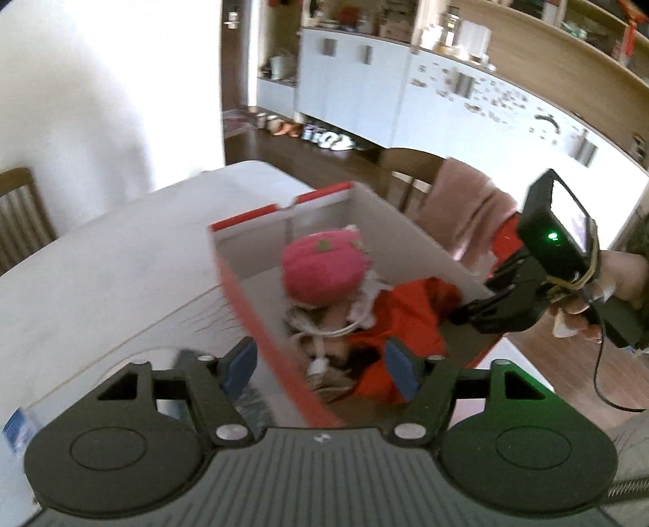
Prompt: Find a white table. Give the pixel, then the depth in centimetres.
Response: (102, 268), 38 cm

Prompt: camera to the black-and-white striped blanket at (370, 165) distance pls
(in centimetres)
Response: I don't see any black-and-white striped blanket in this image.

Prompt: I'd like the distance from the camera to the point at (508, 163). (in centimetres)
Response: ~145 cm

